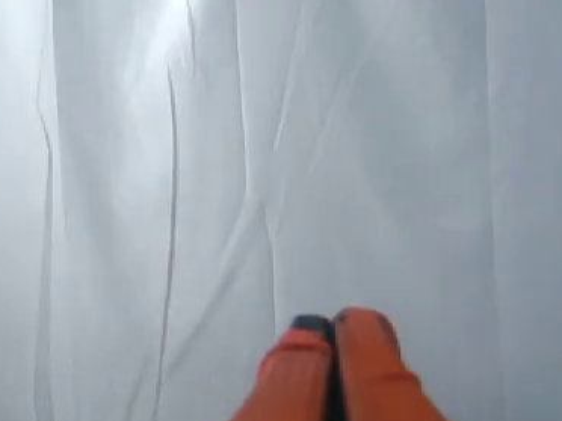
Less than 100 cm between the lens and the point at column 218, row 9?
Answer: Yep
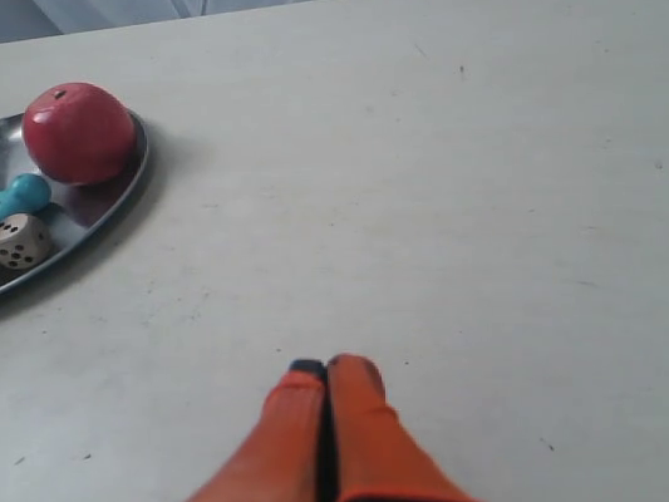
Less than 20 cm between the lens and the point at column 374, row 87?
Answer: Nope
